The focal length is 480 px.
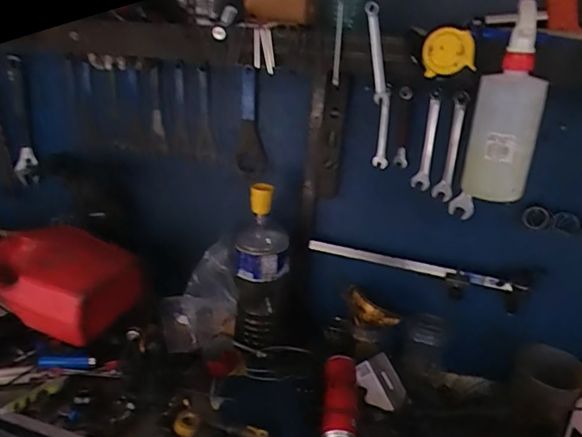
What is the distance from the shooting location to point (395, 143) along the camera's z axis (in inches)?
33.05

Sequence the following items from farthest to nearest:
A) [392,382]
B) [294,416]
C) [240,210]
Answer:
[240,210]
[392,382]
[294,416]

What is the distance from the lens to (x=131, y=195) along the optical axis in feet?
3.45

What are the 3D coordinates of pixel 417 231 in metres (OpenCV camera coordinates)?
(0.229, 0.023, 0.877)

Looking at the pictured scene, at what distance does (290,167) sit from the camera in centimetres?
92.9

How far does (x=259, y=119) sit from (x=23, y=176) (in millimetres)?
637

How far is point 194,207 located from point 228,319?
28.4 centimetres

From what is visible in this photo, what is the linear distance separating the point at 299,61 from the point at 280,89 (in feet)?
0.25

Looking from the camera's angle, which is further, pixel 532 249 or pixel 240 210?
pixel 240 210

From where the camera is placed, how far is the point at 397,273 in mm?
896

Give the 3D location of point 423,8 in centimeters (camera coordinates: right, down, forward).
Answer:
(23.8, -37.8, 87.4)

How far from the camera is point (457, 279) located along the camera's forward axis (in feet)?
2.78

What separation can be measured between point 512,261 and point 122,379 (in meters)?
0.72

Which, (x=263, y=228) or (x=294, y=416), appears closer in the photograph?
(x=294, y=416)

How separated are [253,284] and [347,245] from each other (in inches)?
7.61

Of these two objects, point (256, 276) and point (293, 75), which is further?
point (256, 276)

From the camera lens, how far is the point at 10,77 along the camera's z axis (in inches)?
41.97

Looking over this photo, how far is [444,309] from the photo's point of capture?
89.1 centimetres

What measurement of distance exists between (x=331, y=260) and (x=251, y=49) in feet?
1.42

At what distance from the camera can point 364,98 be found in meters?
0.82

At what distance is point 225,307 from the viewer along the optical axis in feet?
2.95

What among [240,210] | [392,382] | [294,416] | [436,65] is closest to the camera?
[436,65]

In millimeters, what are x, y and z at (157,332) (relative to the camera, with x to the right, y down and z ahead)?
(-266, 226, 965)
